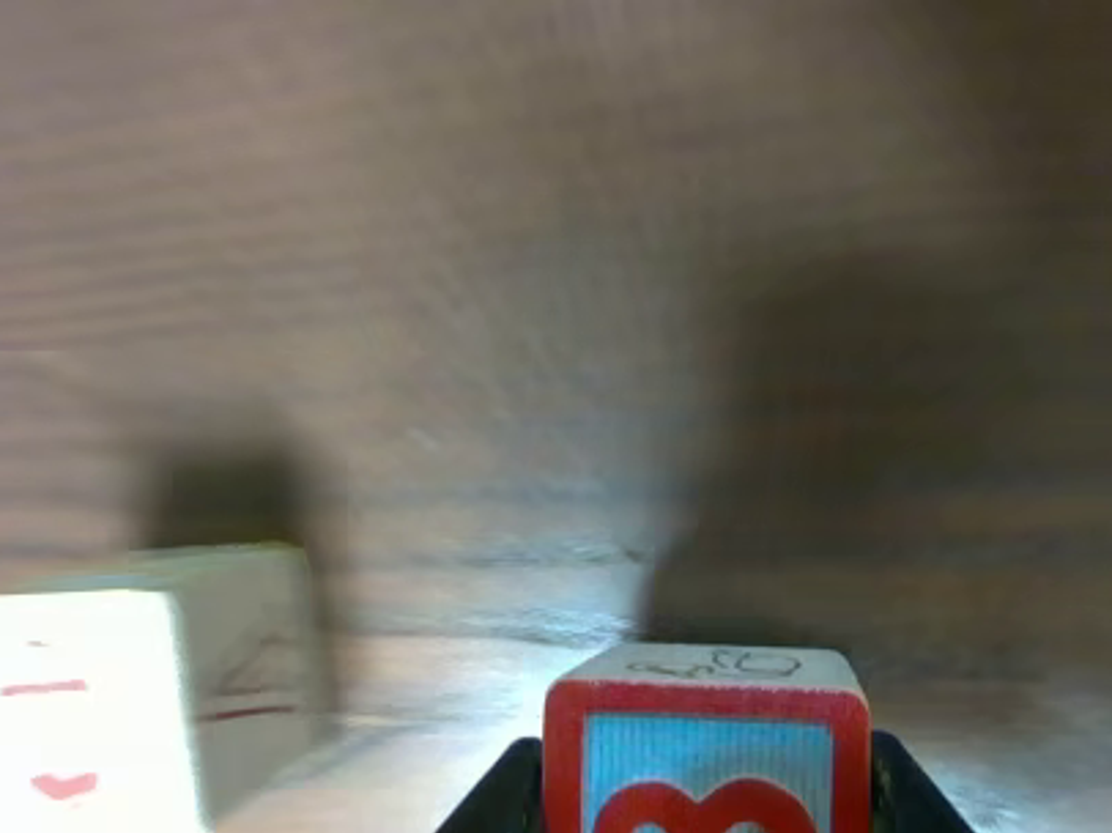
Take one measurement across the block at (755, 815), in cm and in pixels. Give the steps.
Physical size: about 2.8 cm
Endpoints: (546, 815), (869, 815)
Size in the image = 869 - 546 = 323 px
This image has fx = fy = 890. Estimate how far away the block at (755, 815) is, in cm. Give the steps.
Depth = focal length * physical size / size in the image = 890 * 2.8 / 323 = 7.7 cm
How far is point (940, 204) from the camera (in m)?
0.105
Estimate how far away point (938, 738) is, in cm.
11.2
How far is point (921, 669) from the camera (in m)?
0.111
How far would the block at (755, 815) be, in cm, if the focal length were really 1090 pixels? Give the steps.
Depth = focal length * physical size / size in the image = 1090 * 2.8 / 323 = 9.4 cm
